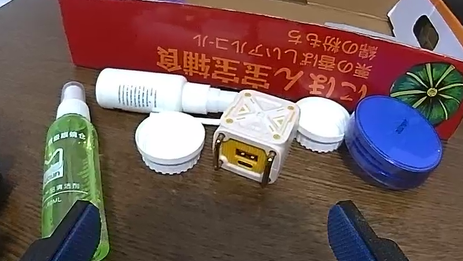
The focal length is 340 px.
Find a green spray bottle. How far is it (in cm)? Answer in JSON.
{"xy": [72, 178], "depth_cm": 15.2}
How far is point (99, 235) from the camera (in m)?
0.107
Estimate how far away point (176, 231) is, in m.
0.167
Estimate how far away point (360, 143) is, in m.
0.185
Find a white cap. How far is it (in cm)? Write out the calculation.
Position in the image: (168, 137)
Edges: (135, 143), (203, 143)
Apparent size = 203 - 135 = 68 px
True size ≈ 4.0 cm
Distance = focal length × true size / apparent size = 340 × 4.0 / 68 = 20.0 cm
